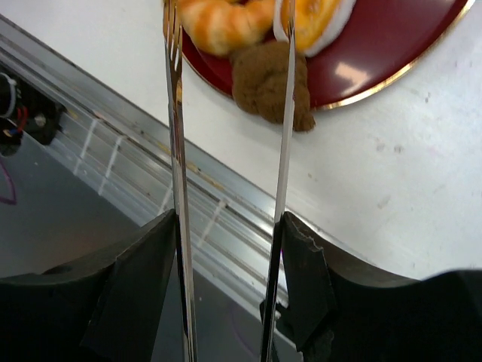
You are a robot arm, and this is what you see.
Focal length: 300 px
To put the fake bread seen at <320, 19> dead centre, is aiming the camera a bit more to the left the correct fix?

No

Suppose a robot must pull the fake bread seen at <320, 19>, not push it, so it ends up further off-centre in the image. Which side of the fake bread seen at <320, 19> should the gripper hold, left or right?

Right

